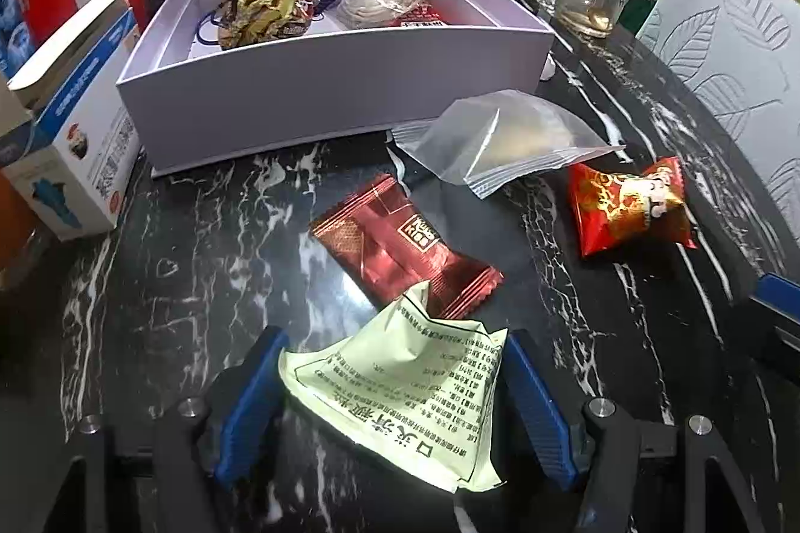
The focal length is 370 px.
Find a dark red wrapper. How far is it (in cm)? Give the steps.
Pixel: (375, 233)
Edges: (342, 201), (468, 313)
Size in pixels = sqrt((468 - 342)^2 + (313 - 201)^2) = 169 px
Actual size: about 6.8 cm
Depth = focal length * actual size / size in pixels = 370 * 6.8 / 169 = 14.9 cm
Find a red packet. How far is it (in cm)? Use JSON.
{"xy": [613, 206], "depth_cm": 14.2}
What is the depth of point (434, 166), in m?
0.16
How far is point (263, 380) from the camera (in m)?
0.09
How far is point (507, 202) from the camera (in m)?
0.17
